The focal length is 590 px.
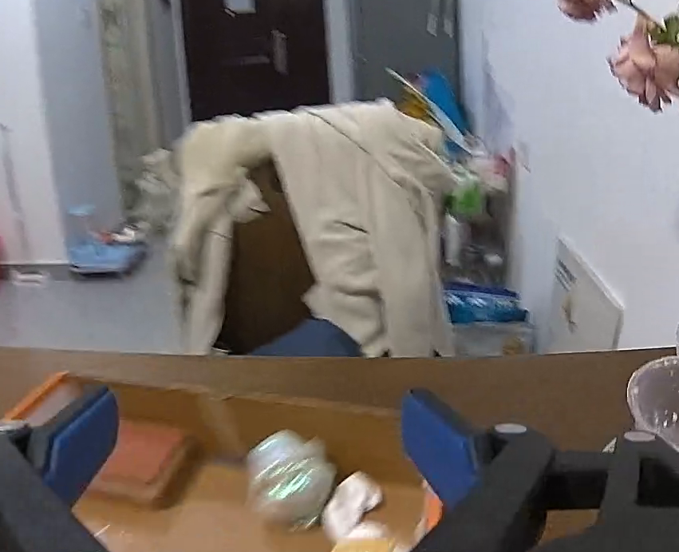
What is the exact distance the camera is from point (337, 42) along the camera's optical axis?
439.1 centimetres

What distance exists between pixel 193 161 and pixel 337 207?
11.60 inches

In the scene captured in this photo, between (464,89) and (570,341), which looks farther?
(464,89)

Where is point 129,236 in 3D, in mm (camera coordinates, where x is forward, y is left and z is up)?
(3071, 1130, 209)

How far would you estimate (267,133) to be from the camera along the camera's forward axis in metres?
1.10

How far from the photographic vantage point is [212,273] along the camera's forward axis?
1.11m

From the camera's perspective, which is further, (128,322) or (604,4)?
(128,322)

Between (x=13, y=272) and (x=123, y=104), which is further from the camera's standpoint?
(x=123, y=104)

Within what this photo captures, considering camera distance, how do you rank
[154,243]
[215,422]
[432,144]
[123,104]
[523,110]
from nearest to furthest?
1. [215,422]
2. [432,144]
3. [523,110]
4. [154,243]
5. [123,104]

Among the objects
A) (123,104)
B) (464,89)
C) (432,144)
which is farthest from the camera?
(123,104)

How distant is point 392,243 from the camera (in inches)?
42.12

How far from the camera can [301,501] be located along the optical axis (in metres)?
0.40

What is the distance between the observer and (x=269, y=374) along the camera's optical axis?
2.015 ft

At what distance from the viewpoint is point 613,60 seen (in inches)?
18.01

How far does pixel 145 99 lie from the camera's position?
3.90 meters

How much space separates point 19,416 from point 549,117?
146.7 cm

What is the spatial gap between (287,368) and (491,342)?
3.831 ft

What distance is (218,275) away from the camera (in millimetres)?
1114

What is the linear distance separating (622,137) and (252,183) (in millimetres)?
724

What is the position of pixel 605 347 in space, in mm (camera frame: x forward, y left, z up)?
(1124, -547, -147)

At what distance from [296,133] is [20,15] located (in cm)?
210.3

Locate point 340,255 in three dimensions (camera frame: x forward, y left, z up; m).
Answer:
(1.093, -0.002, 0.038)

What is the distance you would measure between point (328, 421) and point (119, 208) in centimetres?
333.8
